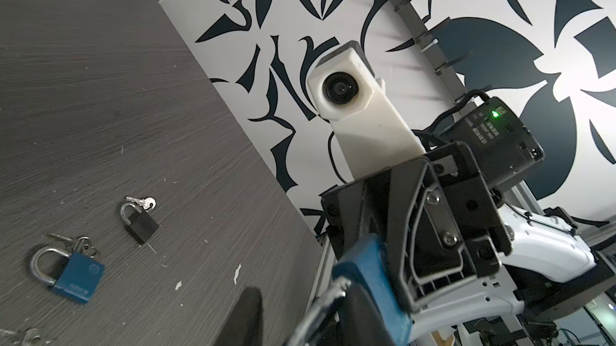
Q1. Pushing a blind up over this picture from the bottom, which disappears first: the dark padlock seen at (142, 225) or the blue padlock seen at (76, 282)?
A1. the blue padlock

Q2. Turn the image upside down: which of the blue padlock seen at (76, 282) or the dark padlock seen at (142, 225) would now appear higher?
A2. the blue padlock

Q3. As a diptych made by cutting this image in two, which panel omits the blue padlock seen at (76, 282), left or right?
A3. right

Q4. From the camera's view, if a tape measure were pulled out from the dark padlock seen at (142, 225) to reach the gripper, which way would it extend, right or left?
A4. right

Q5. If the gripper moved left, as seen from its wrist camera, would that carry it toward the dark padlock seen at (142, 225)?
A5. yes

